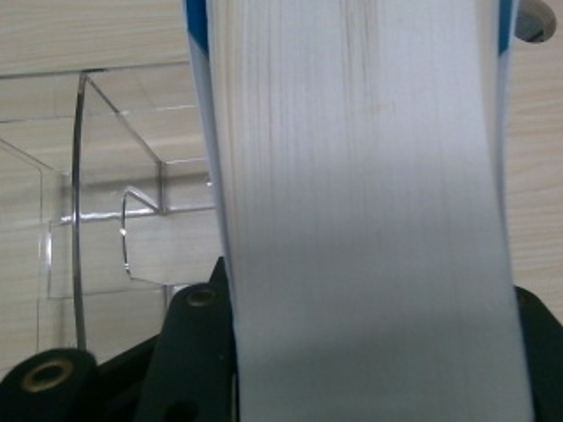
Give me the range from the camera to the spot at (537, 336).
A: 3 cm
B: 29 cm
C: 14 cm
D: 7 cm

D

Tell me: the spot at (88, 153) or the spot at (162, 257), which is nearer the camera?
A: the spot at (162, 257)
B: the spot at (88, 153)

B

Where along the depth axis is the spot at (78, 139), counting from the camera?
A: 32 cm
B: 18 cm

B

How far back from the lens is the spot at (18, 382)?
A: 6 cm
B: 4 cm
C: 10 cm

A

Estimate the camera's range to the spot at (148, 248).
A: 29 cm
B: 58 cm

A

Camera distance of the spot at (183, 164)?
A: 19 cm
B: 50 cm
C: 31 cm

C

